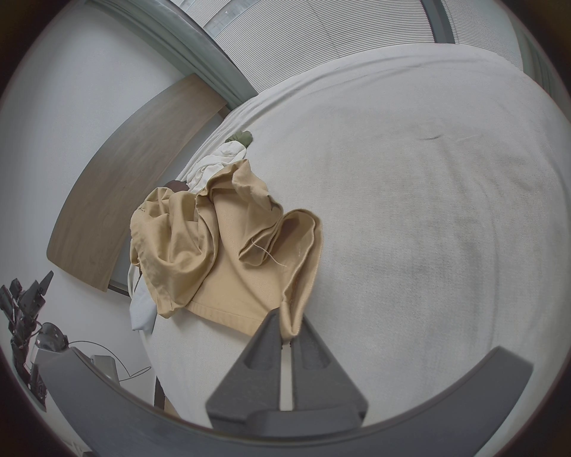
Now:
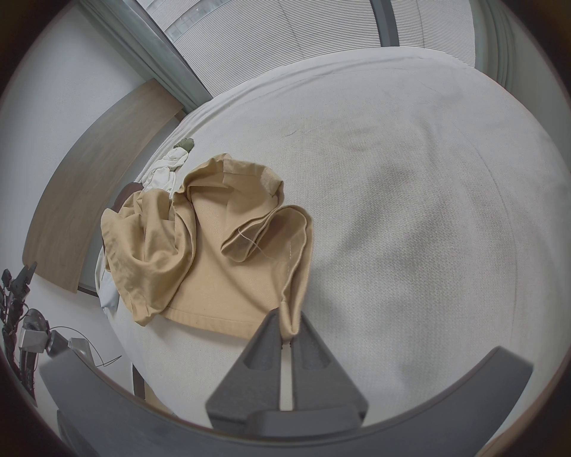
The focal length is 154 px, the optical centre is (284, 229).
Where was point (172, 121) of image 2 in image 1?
[216, 117]
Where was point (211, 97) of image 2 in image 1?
[256, 93]
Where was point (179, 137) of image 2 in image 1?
[227, 132]
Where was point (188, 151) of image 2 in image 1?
[246, 146]
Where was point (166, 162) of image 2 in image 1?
[219, 158]
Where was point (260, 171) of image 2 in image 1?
moved
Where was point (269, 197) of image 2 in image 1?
moved
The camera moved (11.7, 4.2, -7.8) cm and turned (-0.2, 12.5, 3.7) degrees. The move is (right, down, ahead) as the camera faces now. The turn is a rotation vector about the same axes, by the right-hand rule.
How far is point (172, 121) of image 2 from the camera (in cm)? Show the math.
Same point in image 1: (216, 117)
Lens distortion: too large to triangulate
Estimated depth ≈ 92.1 cm
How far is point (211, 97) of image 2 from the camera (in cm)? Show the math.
Same point in image 1: (256, 93)
Lens distortion: too large to triangulate
Estimated depth ≈ 89.7 cm
